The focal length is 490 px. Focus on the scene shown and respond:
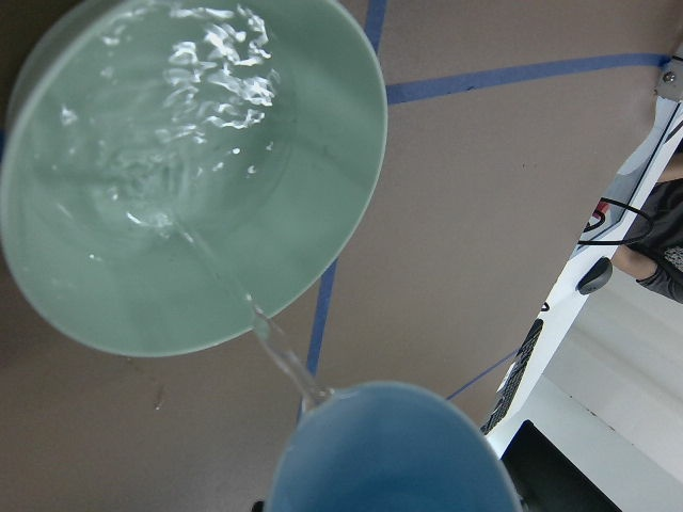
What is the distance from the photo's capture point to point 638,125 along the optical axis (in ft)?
1.562

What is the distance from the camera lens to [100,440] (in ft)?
0.761

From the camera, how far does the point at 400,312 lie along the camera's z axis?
365mm

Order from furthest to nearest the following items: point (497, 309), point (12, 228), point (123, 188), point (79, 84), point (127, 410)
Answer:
point (497, 309) > point (127, 410) > point (123, 188) > point (79, 84) > point (12, 228)

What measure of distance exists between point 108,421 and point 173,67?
165 mm

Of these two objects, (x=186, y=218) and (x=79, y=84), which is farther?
(x=186, y=218)

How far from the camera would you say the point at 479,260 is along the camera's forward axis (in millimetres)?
407

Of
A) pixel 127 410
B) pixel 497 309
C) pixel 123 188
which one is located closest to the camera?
pixel 123 188

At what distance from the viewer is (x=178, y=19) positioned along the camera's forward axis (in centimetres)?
14.8

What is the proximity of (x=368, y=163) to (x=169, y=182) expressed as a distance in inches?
2.83

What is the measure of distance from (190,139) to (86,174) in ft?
0.117

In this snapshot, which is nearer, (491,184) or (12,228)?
(12,228)

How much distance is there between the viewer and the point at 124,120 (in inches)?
6.09

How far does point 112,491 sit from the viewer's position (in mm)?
261

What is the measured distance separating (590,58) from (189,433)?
35.4 cm

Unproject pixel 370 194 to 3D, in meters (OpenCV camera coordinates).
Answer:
(0.011, -0.022, 0.182)

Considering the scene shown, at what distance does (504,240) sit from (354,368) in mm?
168

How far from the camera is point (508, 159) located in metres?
0.341

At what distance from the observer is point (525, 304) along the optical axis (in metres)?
0.568

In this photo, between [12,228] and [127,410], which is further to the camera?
[127,410]

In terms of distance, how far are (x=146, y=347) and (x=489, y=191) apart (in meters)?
0.265

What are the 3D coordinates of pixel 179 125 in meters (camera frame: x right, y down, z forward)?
(-0.055, -0.044, 0.167)

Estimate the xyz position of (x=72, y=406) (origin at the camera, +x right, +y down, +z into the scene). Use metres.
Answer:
(-0.115, 0.065, 0.209)
